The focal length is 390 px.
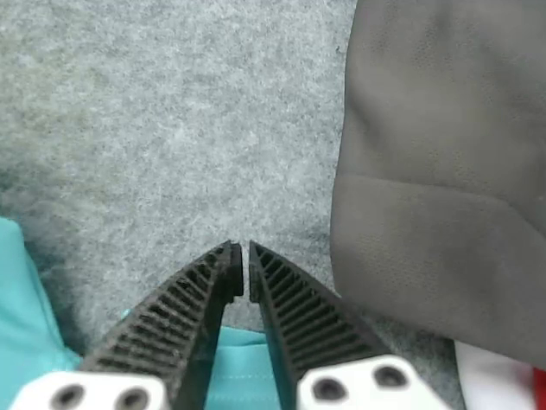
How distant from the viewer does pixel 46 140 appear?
0.504 feet

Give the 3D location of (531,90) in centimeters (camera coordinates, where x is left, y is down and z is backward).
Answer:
(-9.0, -4.0, -13.7)

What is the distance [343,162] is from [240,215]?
0.147 ft

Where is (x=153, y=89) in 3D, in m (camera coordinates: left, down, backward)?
(0.049, -0.047, -0.159)

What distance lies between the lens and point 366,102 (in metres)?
0.149

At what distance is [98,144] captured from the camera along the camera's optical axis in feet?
0.507

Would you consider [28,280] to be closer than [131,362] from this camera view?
No

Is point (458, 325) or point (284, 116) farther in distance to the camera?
point (284, 116)

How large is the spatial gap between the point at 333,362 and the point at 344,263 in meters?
0.054

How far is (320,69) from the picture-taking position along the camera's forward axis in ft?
0.542

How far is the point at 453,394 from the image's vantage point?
0.494ft

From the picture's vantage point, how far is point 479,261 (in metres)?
0.114

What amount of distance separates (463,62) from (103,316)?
16.4 cm

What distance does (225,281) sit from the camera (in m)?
0.120

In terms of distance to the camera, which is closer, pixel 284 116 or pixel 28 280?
pixel 28 280

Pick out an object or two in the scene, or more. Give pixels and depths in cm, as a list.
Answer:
- olive shirt [445, 170]: 12.6 cm

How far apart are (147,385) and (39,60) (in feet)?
0.473

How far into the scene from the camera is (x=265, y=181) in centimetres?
15.7
